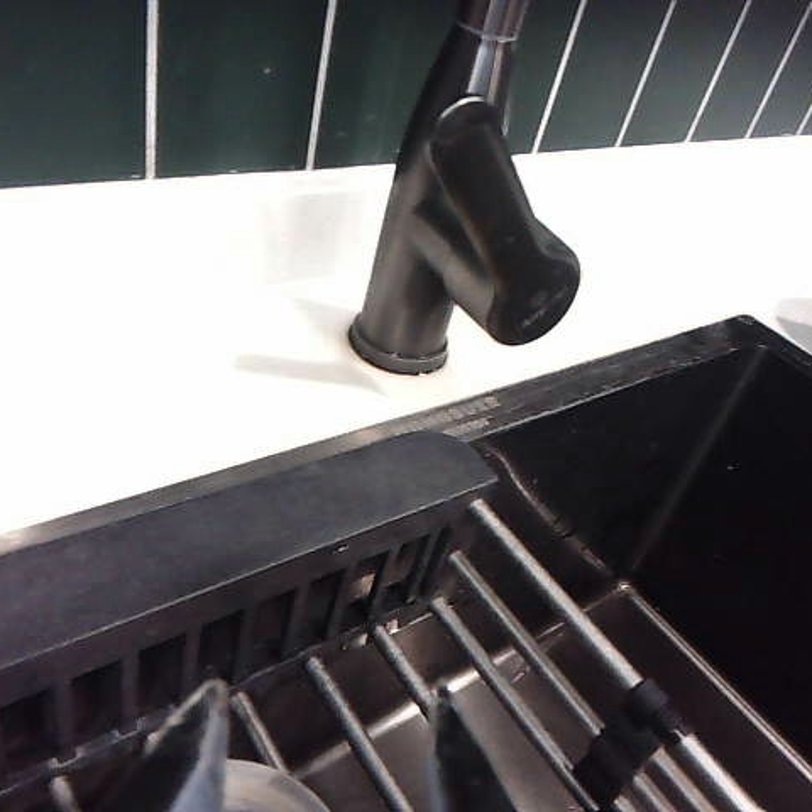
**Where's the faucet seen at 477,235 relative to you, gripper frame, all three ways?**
3.2 centimeters right / 0.7 centimeters up / 18.2 centimeters forward

